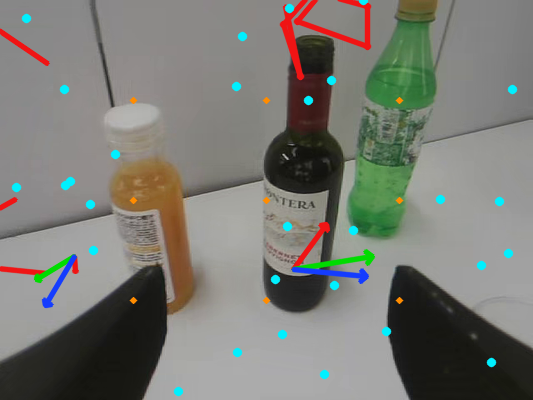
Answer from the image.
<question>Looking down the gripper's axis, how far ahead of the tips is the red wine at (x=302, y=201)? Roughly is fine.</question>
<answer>137 millimetres</answer>
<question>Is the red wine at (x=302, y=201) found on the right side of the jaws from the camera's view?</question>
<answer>Yes</answer>
